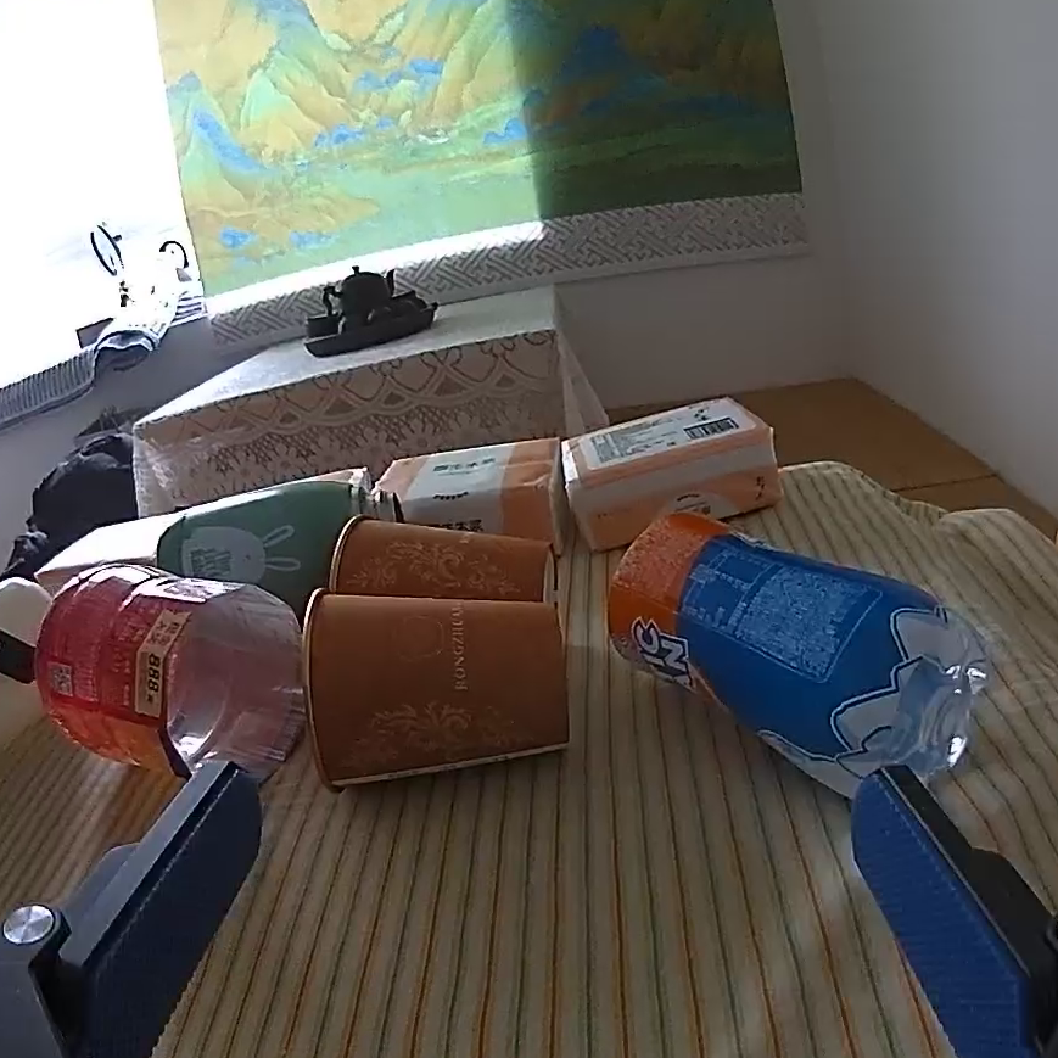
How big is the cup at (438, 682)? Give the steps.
True size ≈ 8.4 cm
Edges: (305, 691), (564, 674)
Apparent size = sqrt((564 - 305)^2 + (691 - 674)^2) = 260 px
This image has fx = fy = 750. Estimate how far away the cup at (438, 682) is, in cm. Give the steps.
Depth = focal length * true size / apparent size = 750 * 8.4 / 260 = 24.2 cm
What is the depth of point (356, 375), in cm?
105.4
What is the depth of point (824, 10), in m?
1.273
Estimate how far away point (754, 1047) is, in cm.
14.9
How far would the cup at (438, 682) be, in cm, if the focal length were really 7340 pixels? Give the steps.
Depth = focal length * true size / apparent size = 7340 * 8.4 / 260 = 237.1 cm
